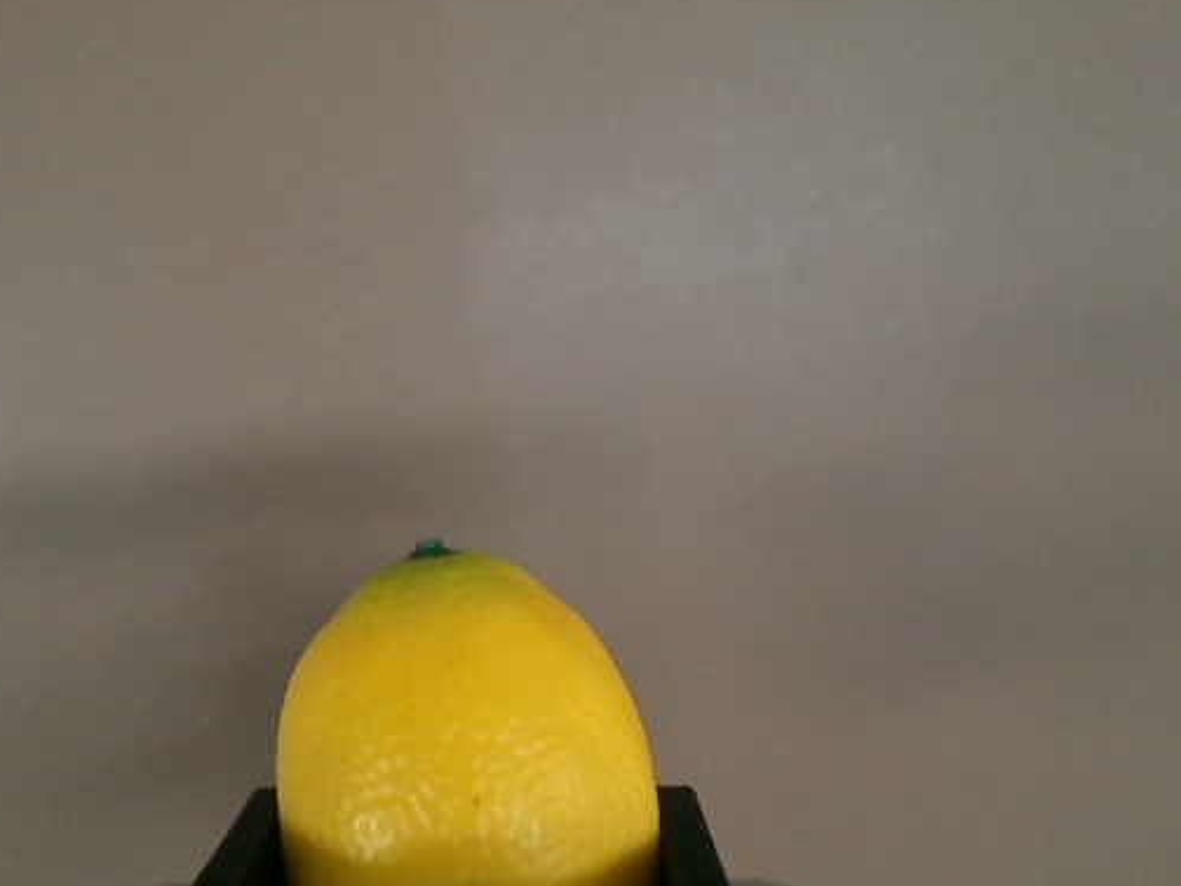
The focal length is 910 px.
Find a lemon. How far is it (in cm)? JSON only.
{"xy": [468, 797], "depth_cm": 12.3}
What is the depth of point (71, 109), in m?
0.273
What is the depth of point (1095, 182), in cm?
28.5
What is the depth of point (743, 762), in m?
0.312
